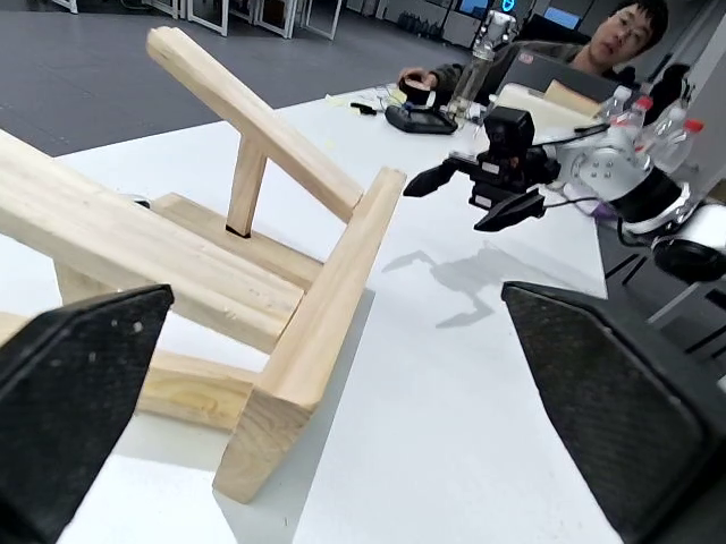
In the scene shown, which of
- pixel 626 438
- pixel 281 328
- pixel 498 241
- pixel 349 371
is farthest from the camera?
pixel 498 241

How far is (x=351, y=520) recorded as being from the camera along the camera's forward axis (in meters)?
0.218

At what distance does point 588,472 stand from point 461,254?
1.459ft

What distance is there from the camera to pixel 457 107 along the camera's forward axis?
0.948 meters

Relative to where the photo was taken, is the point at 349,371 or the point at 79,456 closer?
the point at 79,456

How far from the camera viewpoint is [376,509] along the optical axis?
0.744 ft

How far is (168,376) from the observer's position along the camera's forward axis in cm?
22.1

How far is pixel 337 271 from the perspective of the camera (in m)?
0.200

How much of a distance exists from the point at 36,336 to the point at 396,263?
15.42 inches

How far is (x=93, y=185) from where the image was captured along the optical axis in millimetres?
179

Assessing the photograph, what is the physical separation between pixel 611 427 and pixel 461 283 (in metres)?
0.389

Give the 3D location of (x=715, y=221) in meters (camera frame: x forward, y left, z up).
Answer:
(0.375, -0.396, 0.067)

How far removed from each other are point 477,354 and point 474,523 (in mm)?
158

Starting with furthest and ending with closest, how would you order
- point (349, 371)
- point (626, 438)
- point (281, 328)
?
point (349, 371) > point (281, 328) > point (626, 438)

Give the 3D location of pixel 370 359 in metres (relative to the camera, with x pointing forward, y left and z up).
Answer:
(0.317, -0.012, -0.071)

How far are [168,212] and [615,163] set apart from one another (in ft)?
1.589

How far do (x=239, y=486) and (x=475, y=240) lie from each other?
463 mm

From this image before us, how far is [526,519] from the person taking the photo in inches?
9.78

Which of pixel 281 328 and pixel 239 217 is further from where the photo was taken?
pixel 239 217

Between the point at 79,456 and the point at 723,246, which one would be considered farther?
the point at 723,246

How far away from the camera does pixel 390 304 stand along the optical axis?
37.9 cm

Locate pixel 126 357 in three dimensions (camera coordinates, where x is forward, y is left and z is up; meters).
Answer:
(0.084, 0.056, -0.018)

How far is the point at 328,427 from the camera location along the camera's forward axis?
0.259 metres
